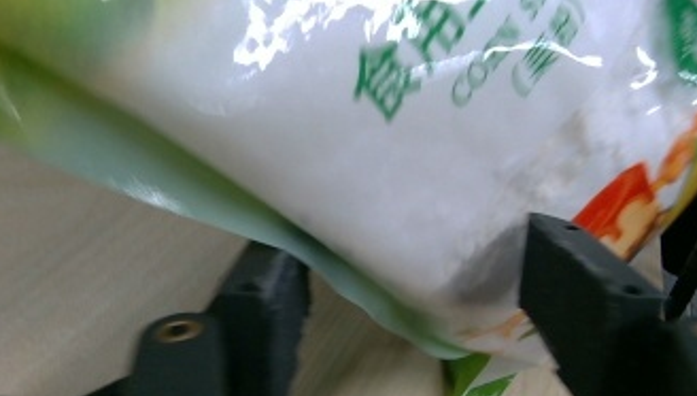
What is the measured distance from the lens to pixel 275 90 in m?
0.074

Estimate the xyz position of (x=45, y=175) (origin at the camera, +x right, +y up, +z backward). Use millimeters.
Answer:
(-96, 7, -152)

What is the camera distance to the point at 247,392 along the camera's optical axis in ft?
0.239

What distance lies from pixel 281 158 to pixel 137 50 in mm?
26

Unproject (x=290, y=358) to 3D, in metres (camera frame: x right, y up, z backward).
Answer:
(-0.010, -0.029, -0.083)

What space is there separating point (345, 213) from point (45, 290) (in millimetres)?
96

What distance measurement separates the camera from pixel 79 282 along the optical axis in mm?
134

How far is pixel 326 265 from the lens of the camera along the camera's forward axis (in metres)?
0.092

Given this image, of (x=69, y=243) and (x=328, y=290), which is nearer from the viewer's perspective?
(x=69, y=243)

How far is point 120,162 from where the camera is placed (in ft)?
0.249

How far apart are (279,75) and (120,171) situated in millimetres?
30

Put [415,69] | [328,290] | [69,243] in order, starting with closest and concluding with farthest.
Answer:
[415,69], [69,243], [328,290]

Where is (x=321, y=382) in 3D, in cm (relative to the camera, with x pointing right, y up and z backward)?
(-0.8, -5.7, -14.1)

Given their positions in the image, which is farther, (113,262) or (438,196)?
(113,262)

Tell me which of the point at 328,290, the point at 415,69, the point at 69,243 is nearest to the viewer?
the point at 415,69

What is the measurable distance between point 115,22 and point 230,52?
15 mm

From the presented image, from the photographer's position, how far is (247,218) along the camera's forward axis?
0.085 metres

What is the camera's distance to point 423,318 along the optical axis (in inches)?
4.48

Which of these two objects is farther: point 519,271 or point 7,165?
point 7,165

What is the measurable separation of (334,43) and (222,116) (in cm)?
2.1

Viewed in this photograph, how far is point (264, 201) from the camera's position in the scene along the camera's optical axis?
83mm

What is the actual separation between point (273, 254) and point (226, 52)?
3.5 cm

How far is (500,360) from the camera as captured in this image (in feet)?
0.426
